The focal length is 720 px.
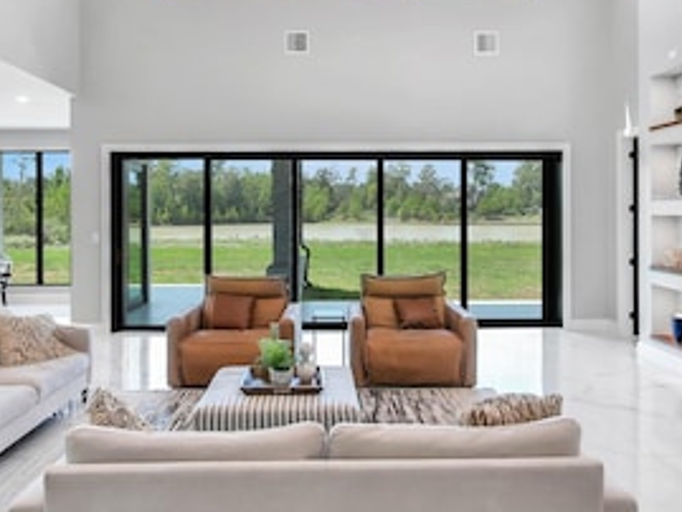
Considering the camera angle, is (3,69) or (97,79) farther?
(97,79)

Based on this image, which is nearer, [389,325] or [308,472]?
[308,472]

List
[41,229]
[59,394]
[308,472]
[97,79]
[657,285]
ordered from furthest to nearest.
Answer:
[41,229], [97,79], [657,285], [59,394], [308,472]

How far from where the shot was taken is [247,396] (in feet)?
14.6

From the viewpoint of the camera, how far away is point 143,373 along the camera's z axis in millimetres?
6656

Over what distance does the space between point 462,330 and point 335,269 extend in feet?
11.8

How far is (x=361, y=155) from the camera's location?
8.86 metres

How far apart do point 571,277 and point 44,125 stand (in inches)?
316

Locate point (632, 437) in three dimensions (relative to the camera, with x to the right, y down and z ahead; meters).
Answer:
(1.93, 1.19, 4.82)

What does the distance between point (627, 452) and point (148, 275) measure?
6.39 metres

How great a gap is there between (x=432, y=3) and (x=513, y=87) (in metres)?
1.42

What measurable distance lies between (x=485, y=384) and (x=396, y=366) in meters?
1.04

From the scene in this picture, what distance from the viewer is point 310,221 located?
29.7 feet

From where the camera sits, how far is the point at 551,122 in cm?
875

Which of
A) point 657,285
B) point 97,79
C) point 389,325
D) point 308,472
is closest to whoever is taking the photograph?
point 308,472

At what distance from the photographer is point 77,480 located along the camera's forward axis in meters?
2.23

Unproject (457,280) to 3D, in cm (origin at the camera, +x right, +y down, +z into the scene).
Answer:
(149, 29, 918)

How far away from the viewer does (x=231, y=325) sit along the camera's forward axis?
6180mm

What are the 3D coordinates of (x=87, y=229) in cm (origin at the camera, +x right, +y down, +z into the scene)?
(-310, -34, 879)

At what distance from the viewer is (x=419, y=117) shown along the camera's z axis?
8763 millimetres

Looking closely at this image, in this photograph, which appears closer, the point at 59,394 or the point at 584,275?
the point at 59,394

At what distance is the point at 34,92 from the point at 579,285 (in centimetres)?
683

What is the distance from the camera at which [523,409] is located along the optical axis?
103 inches
